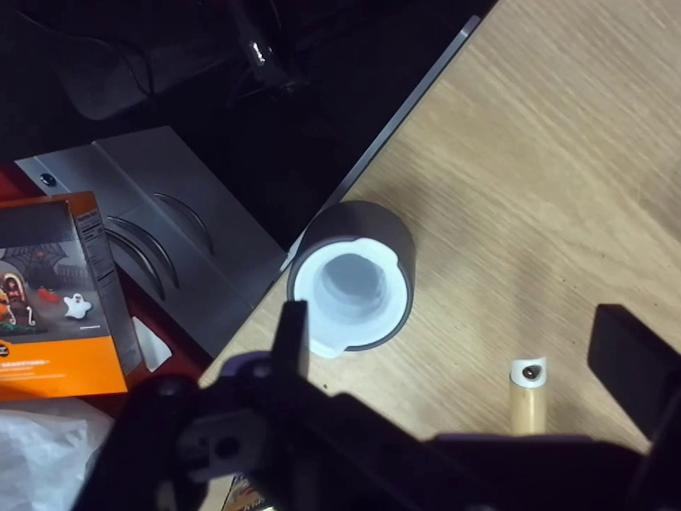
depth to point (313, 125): 1.212m
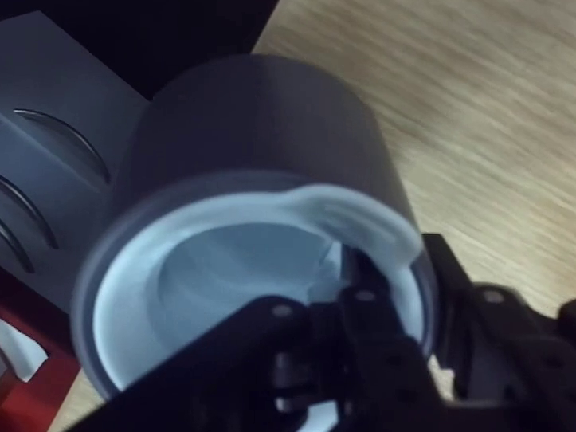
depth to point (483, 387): 0.116m
